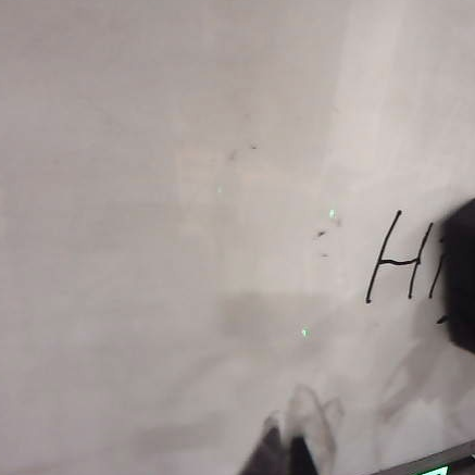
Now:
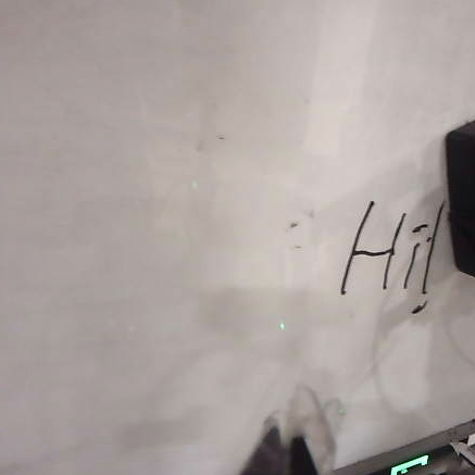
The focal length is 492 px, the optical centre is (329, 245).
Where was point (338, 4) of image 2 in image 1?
[370, 13]
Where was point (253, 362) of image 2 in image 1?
[277, 369]
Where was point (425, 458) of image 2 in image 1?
[444, 469]
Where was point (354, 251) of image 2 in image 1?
[381, 260]
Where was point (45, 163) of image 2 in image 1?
[80, 170]
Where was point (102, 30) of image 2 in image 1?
[139, 40]
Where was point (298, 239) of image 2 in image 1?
[325, 247]
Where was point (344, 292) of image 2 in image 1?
[369, 301]
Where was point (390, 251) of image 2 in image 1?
[416, 260]
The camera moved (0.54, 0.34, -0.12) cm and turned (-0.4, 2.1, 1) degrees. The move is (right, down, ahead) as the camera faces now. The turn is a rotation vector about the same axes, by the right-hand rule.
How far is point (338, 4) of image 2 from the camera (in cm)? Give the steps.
Same point in image 1: (370, 13)
Lens distortion: small
Corrected for the turn = (370, 13) rotated by (0.4, -2.1, -1) degrees = (348, 9)
Shift in x = 348 - 338 = 10 px
Pixels from centre = 348 - 329 = 19 px
Depth = (focal length * move right - pixels from centre * move ahead) / shift = (492 * 0.54 - 19 * (-0.12)) / 10 = (265.68 - (-2.28)) / 10 = 267.96 / 10 = 26.8 cm
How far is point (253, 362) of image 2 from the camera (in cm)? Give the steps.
Same point in image 1: (277, 369)
Lens distortion: small
Corrected for the turn = (277, 369) rotated by (0.4, -2.1, -1) degrees = (261, 367)
Shift in x = 261 - 253 = 8 px, too small to triangulate
Depth by eye: about 33.8 cm
